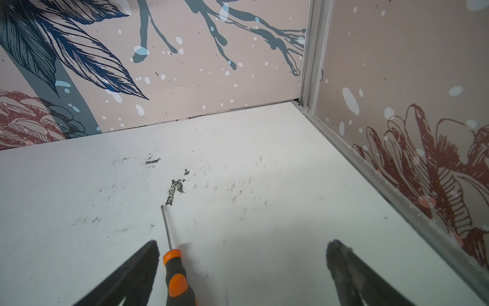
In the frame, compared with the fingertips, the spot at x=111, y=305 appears lower.
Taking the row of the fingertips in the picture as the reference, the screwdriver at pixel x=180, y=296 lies below it.
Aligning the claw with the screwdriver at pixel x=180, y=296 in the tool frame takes 5 cm left and 8 cm down.
